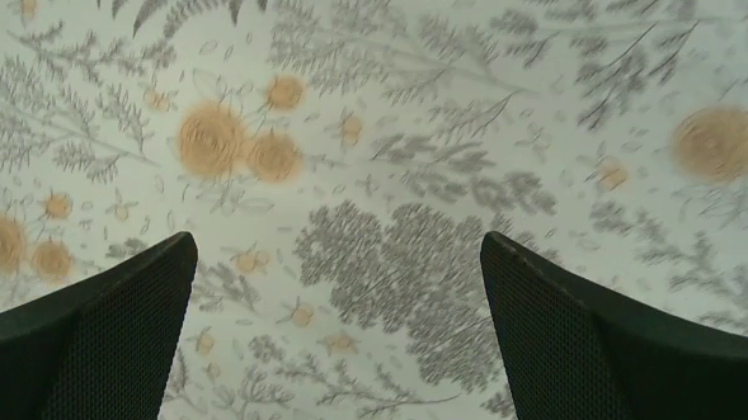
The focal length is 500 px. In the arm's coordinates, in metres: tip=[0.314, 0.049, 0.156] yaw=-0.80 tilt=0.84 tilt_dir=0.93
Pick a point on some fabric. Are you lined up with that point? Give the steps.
Fabric: pixel (339, 72)
Where the gripper would land if lowered vertically: (384, 200)
Error right in the picture ≈ -0.025 m
Error up in the picture ≈ 0.073 m
Picture right, in the arm's axes = (cos(yaw), sin(yaw)) = (cos(-0.80), sin(-0.80)) = (0.697, -0.717)
Picture up, in the arm's axes = (-sin(yaw), cos(yaw)) = (0.717, 0.697)
Move = error right × picture right + error up × picture up = -0.025 × (0.697, -0.717) + 0.073 × (0.717, 0.697) = (0.035, 0.069) m
Goal = tip + move = (0.314, 0.049) + (0.035, 0.069) = (0.349, 0.118) m
Distance to move = √(0.035² + 0.069²) = 0.077 m
Lined up (within 0.02 m)? 0.077 ≥ 0.02, so no
